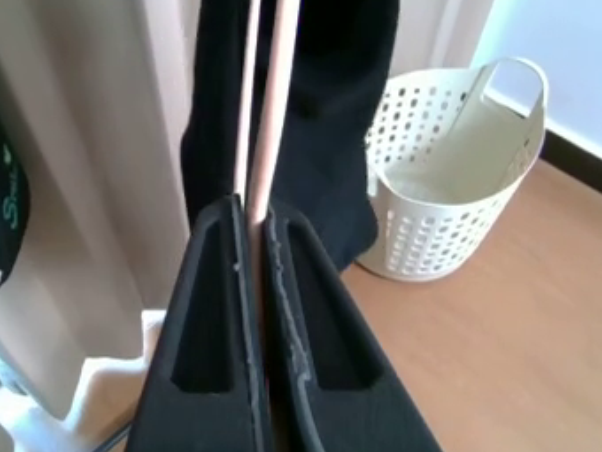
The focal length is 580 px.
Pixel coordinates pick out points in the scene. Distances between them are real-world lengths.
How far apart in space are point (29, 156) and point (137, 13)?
22.2cm

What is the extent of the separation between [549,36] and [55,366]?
132.4 centimetres

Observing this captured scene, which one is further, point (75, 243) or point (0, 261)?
point (75, 243)

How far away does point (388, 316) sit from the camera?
1.35m

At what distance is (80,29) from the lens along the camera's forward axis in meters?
0.69

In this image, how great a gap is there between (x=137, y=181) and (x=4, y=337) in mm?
318

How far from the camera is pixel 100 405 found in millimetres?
1162

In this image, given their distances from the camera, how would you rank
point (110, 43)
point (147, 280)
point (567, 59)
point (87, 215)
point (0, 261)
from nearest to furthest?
point (0, 261) < point (110, 43) < point (87, 215) < point (147, 280) < point (567, 59)

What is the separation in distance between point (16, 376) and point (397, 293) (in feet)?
2.77

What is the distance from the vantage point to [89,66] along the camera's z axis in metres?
0.73

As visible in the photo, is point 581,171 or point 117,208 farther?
point 581,171

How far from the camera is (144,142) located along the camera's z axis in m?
0.86

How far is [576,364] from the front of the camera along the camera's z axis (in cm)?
130.9

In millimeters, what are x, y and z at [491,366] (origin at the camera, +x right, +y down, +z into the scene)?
(391, 295, 1294)

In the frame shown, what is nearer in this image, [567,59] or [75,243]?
[75,243]

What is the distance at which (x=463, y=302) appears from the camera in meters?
1.39

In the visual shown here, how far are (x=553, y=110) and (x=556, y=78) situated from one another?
84 mm

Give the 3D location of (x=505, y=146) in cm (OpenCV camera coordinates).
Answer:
(43.8, -17.4, 137.0)

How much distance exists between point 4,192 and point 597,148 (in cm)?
141.7

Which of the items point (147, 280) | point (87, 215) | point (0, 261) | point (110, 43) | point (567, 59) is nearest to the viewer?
point (0, 261)

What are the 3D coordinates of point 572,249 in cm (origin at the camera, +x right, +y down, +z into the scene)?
(63.4, 5.6, 150.0)

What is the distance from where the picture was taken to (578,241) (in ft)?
4.98

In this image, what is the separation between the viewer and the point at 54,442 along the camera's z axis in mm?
1106
